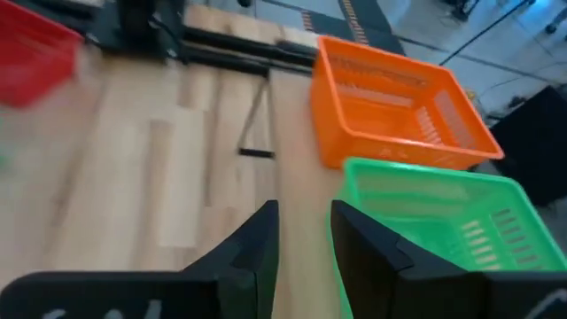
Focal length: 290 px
How far do you have to raise or lower the gripper, in its own frame, to point straight at the red basket at pixel <38, 42>? [mm]
up by 69

how far from the orange basket at pixel <392, 109> are the gripper tips right now
[mm] Leave out the unit.
261

How far apart sideways are the gripper tips and the red basket at pixel <38, 42>, and in what direction? [mm]
left by 326

Measured only along the gripper's pointing direction, how far away from the fingertips is the red basket at pixel <38, 42>? [mm] Leave out the unit.
301

